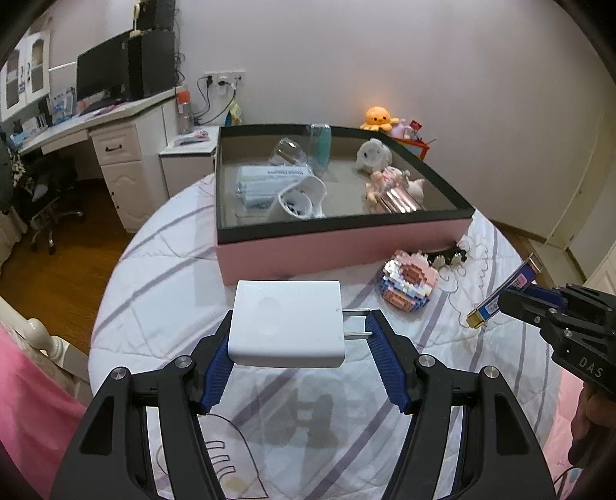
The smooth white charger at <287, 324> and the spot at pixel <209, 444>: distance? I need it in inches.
~3.9 inches
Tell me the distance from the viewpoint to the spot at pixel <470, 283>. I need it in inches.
~8.6 inches
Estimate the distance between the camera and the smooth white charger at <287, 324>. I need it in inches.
~3.8 inches
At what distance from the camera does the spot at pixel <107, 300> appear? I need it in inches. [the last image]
~6.1 inches
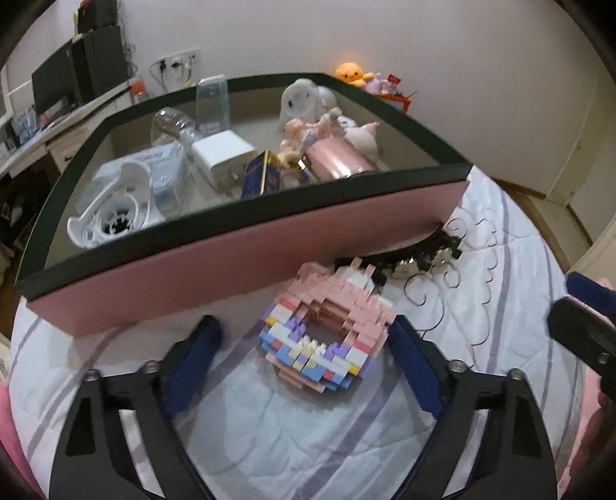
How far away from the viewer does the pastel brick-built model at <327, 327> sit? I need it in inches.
~4.3 inches
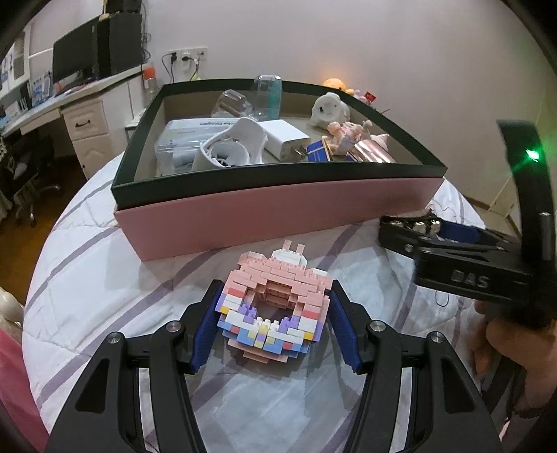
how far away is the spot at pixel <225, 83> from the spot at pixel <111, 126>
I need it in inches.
~35.6 inches
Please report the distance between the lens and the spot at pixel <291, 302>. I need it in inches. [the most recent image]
~3.8 inches
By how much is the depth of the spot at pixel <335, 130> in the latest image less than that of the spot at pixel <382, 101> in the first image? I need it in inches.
35.6 inches
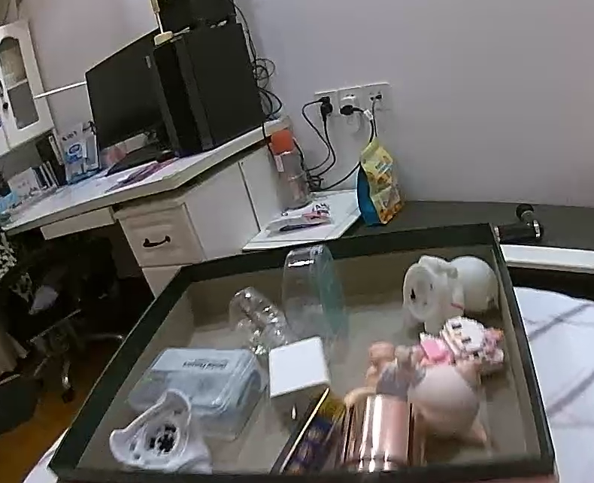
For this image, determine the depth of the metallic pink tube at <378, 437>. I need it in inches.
~7.8 inches
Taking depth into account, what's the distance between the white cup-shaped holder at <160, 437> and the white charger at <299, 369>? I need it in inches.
~3.9 inches
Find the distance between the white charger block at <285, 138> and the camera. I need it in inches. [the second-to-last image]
~7.7 inches
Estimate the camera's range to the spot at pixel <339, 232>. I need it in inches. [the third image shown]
~6.3 inches
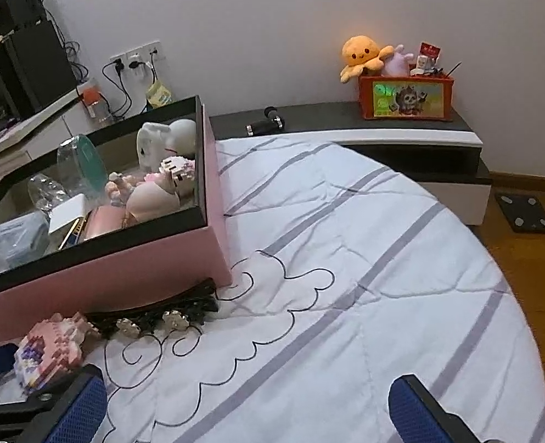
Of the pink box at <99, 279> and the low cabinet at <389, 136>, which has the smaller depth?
the pink box
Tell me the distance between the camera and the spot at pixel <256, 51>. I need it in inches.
~47.4 inches
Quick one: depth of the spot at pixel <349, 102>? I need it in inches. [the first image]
~44.6 inches
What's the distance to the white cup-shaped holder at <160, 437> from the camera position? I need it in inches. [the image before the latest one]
~10.3 inches
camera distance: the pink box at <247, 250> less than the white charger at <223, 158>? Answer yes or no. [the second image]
yes
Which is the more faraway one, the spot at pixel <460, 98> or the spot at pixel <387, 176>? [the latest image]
the spot at pixel <460, 98>
